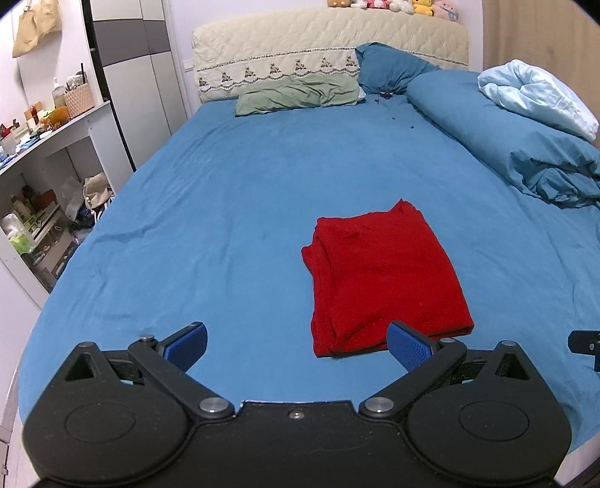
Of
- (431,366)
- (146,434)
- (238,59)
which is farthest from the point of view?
(238,59)

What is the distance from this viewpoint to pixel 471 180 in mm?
591

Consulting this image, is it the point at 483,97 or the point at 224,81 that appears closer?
the point at 483,97

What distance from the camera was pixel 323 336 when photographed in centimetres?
34.2

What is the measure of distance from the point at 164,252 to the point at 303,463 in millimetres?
545

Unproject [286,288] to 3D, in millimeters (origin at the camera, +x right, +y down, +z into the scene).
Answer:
(-18, 48, 423)

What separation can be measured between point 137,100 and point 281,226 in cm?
111.8

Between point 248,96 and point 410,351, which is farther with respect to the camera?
point 248,96

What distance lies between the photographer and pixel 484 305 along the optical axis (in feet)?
1.142

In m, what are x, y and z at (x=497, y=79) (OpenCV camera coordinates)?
(0.682, -0.607, 0.616)

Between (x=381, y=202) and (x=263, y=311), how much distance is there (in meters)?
0.346

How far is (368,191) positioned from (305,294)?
316 mm

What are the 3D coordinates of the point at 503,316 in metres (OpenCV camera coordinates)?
(0.310, 0.090, 0.328)

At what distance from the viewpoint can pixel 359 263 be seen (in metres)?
0.407

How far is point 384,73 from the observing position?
122.1cm

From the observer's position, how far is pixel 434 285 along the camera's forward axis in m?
0.362

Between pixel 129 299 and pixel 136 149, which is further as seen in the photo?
pixel 136 149

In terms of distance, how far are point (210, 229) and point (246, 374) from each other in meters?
0.327

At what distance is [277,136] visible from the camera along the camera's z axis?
911 millimetres

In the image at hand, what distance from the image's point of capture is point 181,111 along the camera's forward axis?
150.0 cm

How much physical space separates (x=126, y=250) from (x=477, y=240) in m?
0.723

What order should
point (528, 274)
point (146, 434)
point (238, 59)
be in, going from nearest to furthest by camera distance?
1. point (146, 434)
2. point (528, 274)
3. point (238, 59)

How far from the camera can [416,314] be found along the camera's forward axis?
1.105 ft
